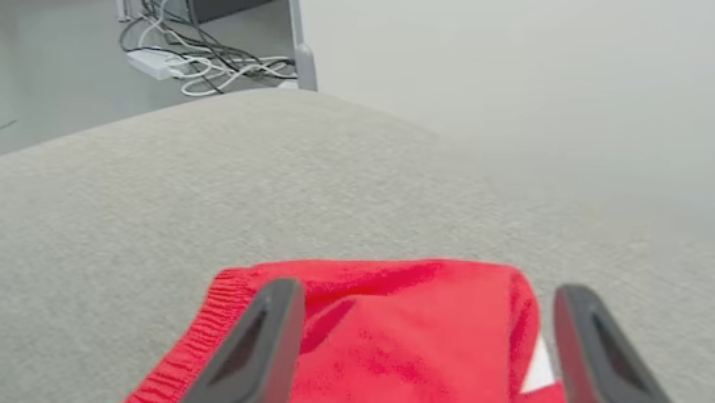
Operator: The spot at pixel (224,221): how much farther than the spot at pixel (109,296)?
1) 5.7 cm
2) 9.8 cm
3) 28.2 cm
4) 16.6 cm
Robot: 1)
